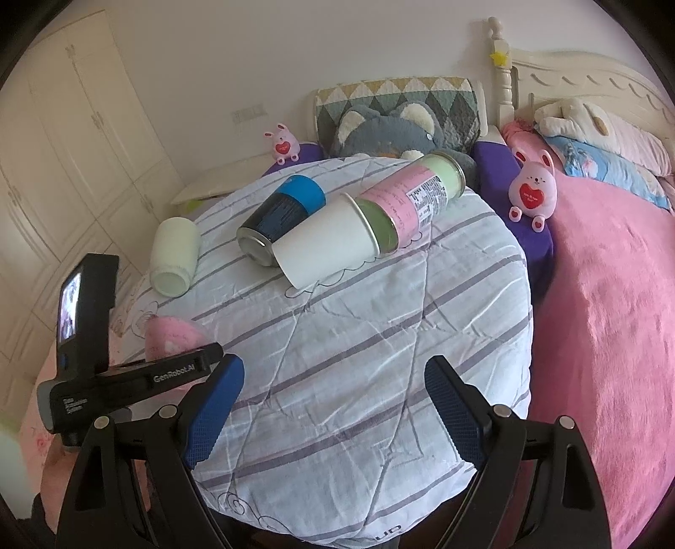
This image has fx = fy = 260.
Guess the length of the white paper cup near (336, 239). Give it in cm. 8.7cm
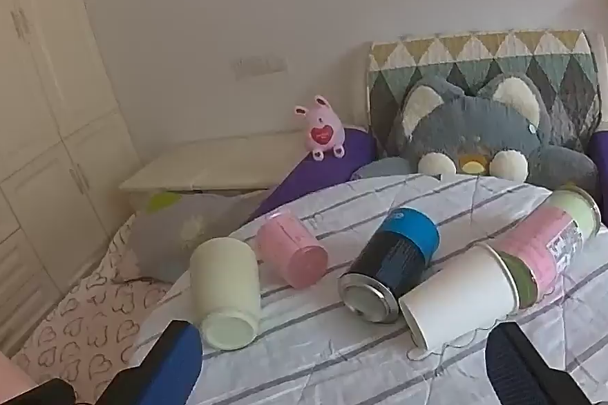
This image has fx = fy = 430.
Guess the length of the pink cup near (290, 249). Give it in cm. 8.8cm
